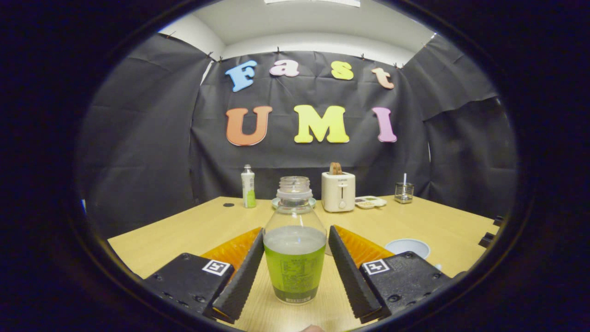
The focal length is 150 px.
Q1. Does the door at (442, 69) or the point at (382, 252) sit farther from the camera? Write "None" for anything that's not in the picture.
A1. None

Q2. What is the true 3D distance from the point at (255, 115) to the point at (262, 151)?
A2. 286 millimeters

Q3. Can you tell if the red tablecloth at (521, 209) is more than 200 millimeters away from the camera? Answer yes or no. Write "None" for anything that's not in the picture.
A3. None

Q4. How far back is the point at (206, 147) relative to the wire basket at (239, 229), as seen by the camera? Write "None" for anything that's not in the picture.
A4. None

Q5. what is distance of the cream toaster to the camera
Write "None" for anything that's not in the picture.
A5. 561 millimeters

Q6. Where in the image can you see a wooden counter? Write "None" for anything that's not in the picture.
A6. (184, 230)

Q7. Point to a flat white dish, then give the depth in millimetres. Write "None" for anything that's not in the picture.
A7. (370, 202), 631 millimeters

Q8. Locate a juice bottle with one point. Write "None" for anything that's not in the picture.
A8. (295, 249)

